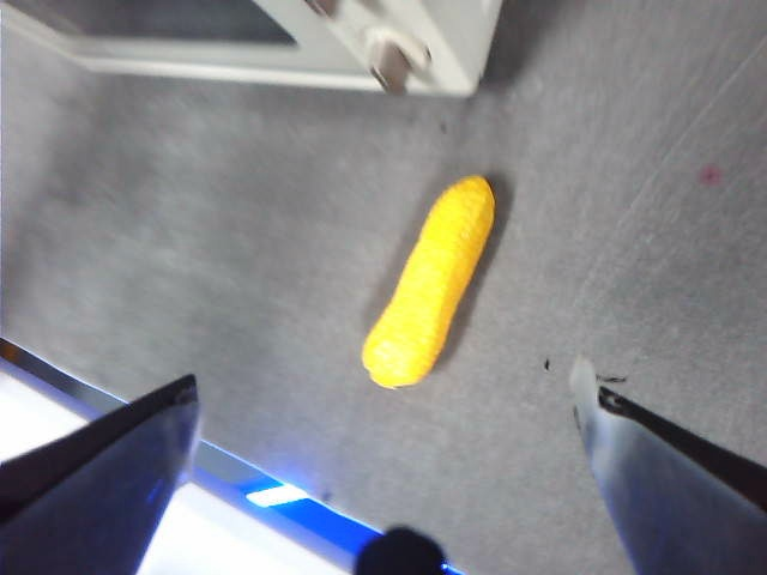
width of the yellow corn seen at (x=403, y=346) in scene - 3.7 centimeters.
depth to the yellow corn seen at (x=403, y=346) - 30.7 centimeters.
